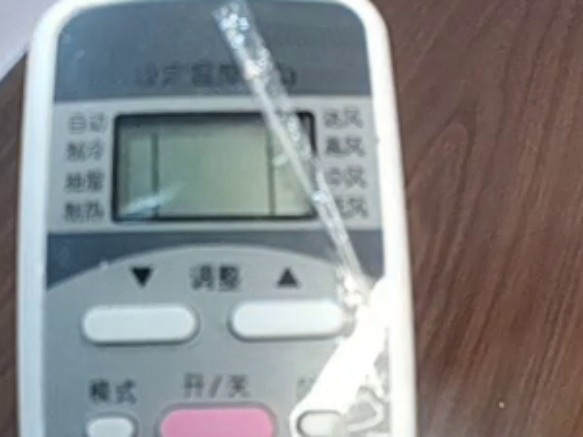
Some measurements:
**Which one is closer to the lens, the spot at pixel column 150, row 49 or the spot at pixel column 424, row 389, in this image?**
I'd say the spot at pixel column 150, row 49.

**How far does the spot at pixel column 177, row 164 lie from the point of view of this shot? Roughly is fine.**
Its depth is about 0.08 metres.

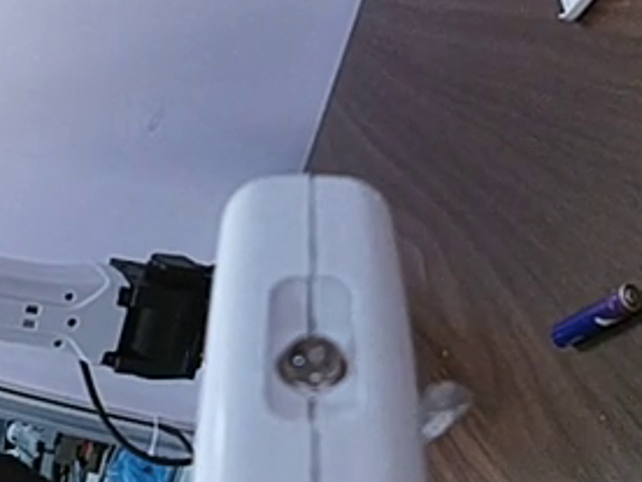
**Which one is closer to the lens, the spot at pixel column 591, row 317 or the spot at pixel column 96, row 410, in this image?**
I'd say the spot at pixel column 591, row 317.

**How far does the spot at pixel column 289, row 103 lie from the point of view of this shot? Roughly is fine.**
Its depth is about 0.76 metres.

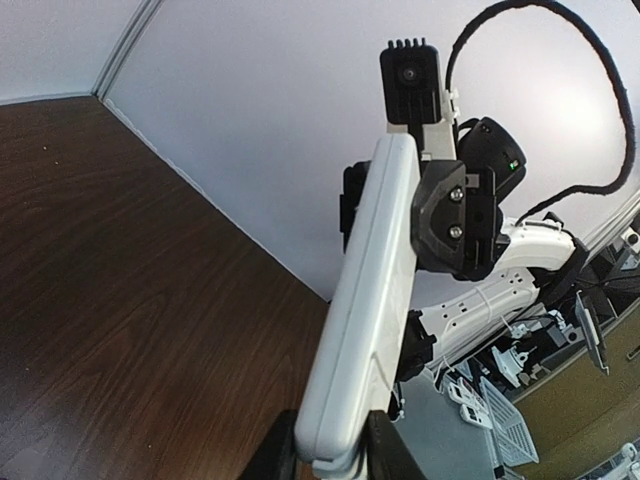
**Which one is closer to the lens, the spot at pixel column 448, row 325 or the spot at pixel column 101, row 388, in this image?**
I'd say the spot at pixel column 101, row 388.

**How far does the spot at pixel column 142, row 349 lie from the point of view of this shot? Roughly is fine.**
Its depth is about 0.31 metres.

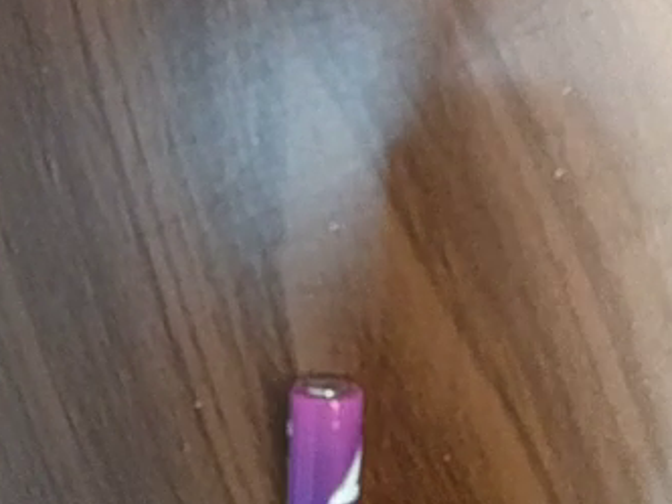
**How far does the spot at pixel column 464, row 94 lie from the point of view of this shot? Roughly is fine.**
Its depth is about 0.09 metres.

